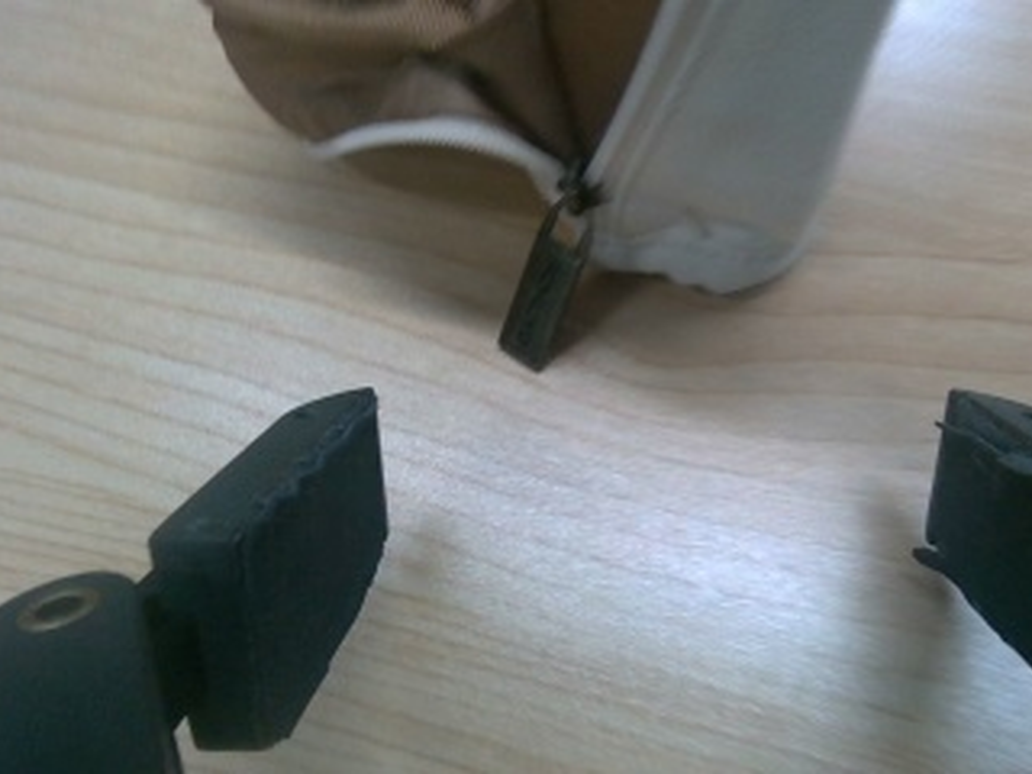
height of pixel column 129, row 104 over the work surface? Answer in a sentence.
Measured up from the work surface, pixel column 129, row 104 is at 0.0 cm.
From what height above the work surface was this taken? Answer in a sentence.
The camera is 11.0 cm above the work surface.
